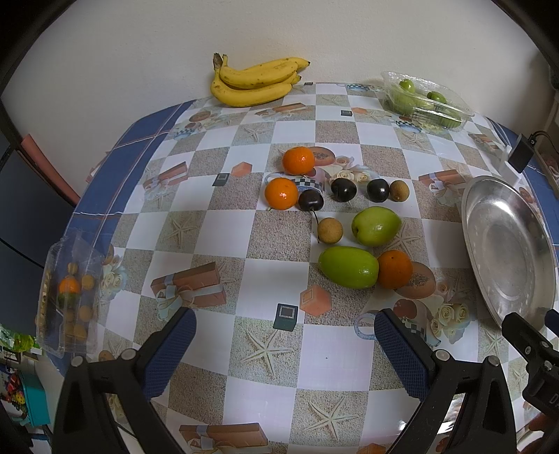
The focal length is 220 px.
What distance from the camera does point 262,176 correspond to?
0.27 meters

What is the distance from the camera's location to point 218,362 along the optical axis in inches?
7.09

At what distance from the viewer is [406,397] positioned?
0.14 meters

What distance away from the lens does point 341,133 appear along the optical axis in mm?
291

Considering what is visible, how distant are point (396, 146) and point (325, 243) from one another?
0.20m

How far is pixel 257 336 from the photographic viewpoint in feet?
0.61

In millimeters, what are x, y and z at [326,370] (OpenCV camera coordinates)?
(39, 111, 166)

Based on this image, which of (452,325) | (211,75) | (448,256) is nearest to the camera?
(452,325)

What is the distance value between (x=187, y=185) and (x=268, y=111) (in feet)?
0.69

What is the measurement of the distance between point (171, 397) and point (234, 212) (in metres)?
0.23

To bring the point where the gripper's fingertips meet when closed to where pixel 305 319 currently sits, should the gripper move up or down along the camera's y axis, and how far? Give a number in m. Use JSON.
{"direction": "down", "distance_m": 0.033}

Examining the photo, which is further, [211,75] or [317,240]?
[211,75]

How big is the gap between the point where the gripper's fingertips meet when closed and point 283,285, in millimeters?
77

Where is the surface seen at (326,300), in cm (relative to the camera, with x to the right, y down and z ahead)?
(4.0, 5.2, 19.4)

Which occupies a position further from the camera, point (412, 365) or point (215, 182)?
point (215, 182)

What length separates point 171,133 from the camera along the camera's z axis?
37.6 centimetres

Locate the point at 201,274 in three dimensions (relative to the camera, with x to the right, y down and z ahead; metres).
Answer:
(-0.090, 0.032, 0.224)

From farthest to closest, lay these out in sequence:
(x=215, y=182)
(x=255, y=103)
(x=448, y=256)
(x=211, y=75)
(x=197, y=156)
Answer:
(x=211, y=75) → (x=255, y=103) → (x=197, y=156) → (x=215, y=182) → (x=448, y=256)

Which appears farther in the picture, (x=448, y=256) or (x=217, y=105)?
(x=217, y=105)

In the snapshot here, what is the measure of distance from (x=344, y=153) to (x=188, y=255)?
0.24 m

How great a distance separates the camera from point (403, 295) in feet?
0.60

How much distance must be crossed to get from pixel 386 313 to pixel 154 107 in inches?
28.65

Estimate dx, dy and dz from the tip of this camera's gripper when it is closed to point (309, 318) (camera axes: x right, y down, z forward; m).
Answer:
(0.024, 0.032, 0.058)

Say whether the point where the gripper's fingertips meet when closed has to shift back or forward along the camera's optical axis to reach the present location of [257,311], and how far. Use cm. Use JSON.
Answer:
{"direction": "forward", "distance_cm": 6.7}

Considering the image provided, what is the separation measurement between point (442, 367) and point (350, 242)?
17.0cm

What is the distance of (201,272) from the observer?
225mm

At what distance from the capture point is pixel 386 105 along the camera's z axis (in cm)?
32.7
